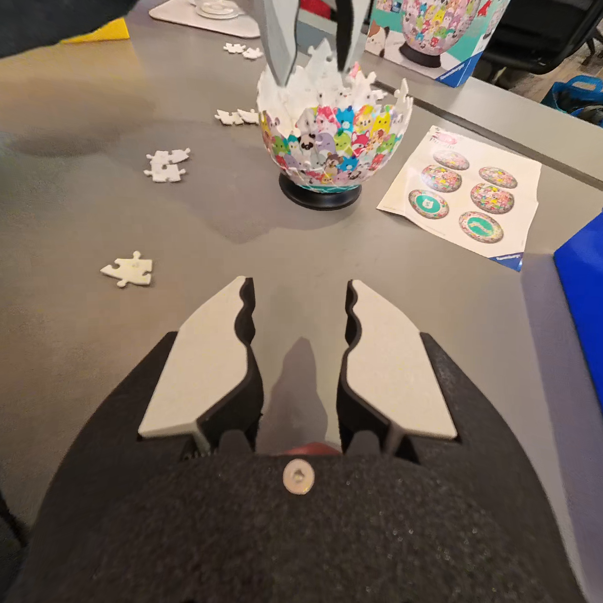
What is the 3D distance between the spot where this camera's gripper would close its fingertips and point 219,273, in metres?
0.101

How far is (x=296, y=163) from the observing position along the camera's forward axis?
0.208m

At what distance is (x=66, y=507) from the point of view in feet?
0.156

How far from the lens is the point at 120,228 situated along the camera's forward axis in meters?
0.231

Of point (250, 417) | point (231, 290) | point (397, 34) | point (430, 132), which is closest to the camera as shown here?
point (250, 417)

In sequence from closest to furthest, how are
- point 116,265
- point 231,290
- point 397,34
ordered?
point 231,290
point 116,265
point 397,34

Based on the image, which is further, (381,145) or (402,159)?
(402,159)

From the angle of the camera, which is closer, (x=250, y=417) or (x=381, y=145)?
(x=250, y=417)

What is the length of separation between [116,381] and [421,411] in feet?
0.609

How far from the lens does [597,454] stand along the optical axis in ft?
0.542

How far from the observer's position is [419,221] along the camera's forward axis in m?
0.261

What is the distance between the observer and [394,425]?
6.2cm

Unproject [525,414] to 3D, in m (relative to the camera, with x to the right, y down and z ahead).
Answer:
(0.155, 0.078, 0.175)

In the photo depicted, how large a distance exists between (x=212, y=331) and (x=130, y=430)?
3.7 cm

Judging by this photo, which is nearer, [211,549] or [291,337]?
[211,549]

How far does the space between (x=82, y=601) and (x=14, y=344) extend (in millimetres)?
216

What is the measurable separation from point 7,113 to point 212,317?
44.3 centimetres

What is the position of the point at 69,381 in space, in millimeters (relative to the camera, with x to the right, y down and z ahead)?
(-152, 52, 166)

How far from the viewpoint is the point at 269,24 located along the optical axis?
158 mm

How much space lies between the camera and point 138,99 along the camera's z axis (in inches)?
13.34

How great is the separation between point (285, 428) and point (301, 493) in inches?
4.80

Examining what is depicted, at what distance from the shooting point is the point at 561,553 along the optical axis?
4.4 centimetres

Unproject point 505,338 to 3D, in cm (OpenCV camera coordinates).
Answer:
(16.4, 3.0, 20.3)

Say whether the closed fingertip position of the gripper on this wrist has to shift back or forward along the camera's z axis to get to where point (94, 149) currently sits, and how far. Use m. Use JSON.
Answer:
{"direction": "forward", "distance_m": 0.138}

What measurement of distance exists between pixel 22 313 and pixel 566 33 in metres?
2.008

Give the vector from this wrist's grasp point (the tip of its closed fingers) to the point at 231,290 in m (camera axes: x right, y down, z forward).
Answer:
(-0.031, 0.005, -0.030)

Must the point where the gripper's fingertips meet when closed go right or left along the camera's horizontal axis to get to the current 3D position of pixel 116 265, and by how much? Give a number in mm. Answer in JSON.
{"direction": "left", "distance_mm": 154}
